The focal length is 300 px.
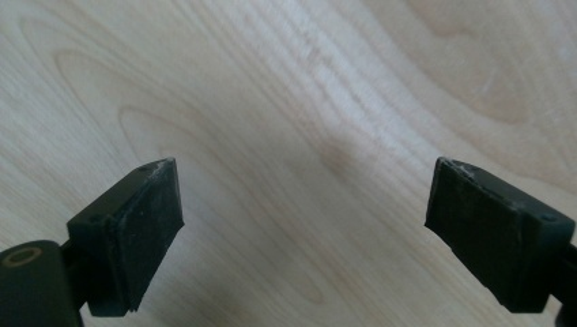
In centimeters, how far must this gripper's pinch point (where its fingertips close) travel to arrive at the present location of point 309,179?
1.7

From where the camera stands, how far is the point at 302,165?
0.421 ft

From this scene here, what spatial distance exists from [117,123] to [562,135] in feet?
0.650

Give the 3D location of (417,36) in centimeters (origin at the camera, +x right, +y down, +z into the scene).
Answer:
(5.4, -5.3, 12.3)

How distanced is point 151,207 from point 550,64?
17.0 centimetres

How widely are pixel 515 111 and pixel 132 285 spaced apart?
161mm

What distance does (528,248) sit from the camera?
0.205ft

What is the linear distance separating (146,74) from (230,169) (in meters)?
0.050

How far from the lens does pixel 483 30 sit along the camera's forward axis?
12.5cm

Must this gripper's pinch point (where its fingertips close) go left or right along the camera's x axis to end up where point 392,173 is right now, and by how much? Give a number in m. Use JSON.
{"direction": "right", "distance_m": 0.038}

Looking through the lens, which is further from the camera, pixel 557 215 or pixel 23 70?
pixel 23 70

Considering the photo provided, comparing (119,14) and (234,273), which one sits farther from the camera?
(234,273)

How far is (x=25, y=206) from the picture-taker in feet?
0.392

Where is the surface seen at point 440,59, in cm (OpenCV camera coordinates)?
(6.5, -4.4, 12.6)

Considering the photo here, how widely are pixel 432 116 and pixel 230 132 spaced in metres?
0.088

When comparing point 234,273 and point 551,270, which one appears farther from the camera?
point 234,273

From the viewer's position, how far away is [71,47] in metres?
0.110

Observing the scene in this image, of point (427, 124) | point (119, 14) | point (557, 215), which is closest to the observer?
point (557, 215)

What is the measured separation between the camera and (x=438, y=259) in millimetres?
144

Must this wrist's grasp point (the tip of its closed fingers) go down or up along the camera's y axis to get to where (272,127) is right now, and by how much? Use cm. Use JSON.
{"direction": "up", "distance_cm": 2.1}

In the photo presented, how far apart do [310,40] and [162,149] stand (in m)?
0.075

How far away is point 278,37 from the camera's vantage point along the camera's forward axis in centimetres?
11.7

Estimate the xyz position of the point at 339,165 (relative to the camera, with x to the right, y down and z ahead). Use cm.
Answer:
(2.3, 0.1, 13.0)

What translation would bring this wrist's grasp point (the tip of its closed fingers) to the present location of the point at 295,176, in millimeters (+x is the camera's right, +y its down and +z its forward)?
(-5, -1, 17)

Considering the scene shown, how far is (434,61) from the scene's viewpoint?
126 mm

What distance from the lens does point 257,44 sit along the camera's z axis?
117 mm

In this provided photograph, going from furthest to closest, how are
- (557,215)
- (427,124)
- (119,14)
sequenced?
(427,124)
(119,14)
(557,215)
